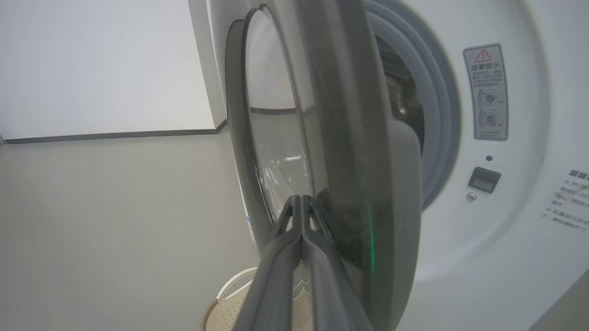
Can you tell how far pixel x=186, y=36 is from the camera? Around 144.2 cm.
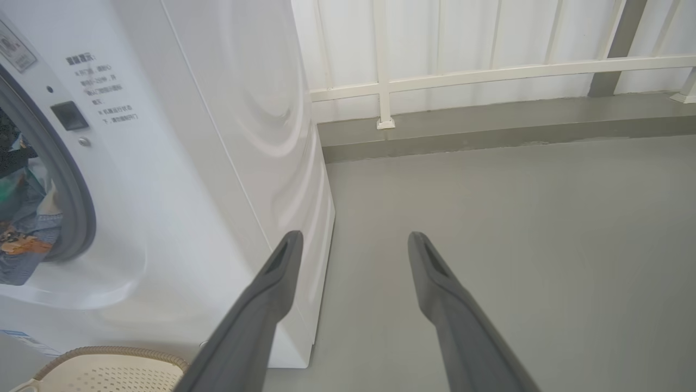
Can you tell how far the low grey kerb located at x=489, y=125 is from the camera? Around 99.5 cm.
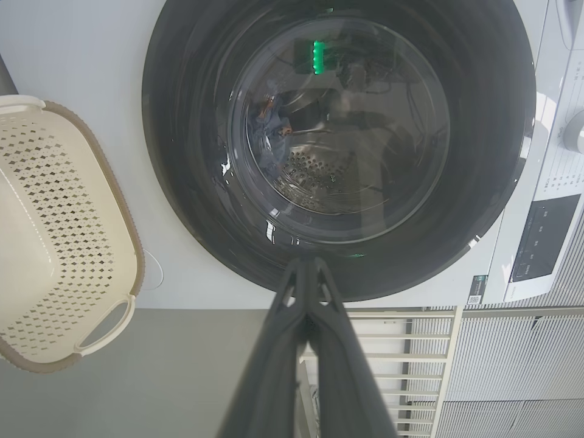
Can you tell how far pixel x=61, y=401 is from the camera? Around 48.3 cm.
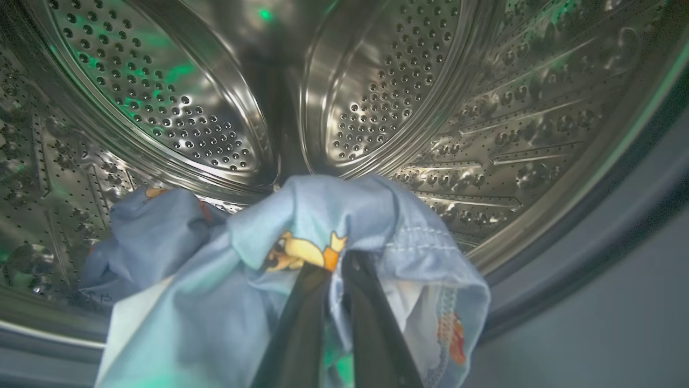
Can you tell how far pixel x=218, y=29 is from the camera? Around 27.7 cm.
